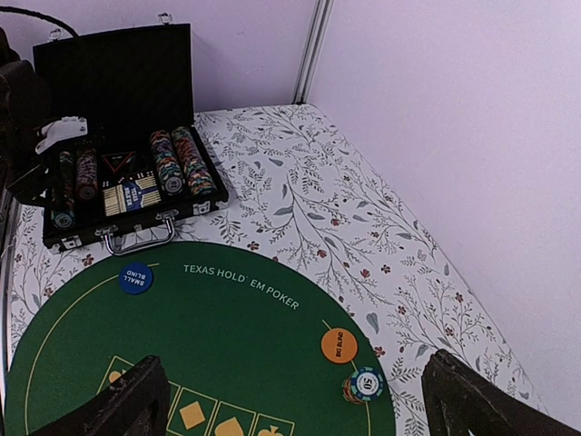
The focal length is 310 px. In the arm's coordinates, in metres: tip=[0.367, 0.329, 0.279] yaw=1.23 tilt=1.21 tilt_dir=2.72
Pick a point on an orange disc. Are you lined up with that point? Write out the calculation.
Orange disc: pixel (339, 347)
Where the gripper would land if lowered straight down: (245, 428)
Offset right in the picture ≈ 0.113 m
Offset up in the picture ≈ 0.106 m
Picture right, in the arm's axes = (cos(yaw), sin(yaw)) = (cos(1.23), sin(1.23)) = (0.334, 0.942)
Picture up, in the arm's axes = (-sin(yaw), cos(yaw)) = (-0.942, 0.334)
Move = offset right · picture right + offset up · picture up = 0.113 · (0.334, 0.942) + 0.106 · (-0.942, 0.334) = (-0.062, 0.142) m
Target = tip + move = (0.367, 0.329) + (-0.062, 0.142) = (0.305, 0.471) m
Distance to move = √((-0.062)² + 0.142²) = 0.155 m
Lined up (within 0.02 m)? 0.155 ≥ 0.02, so no
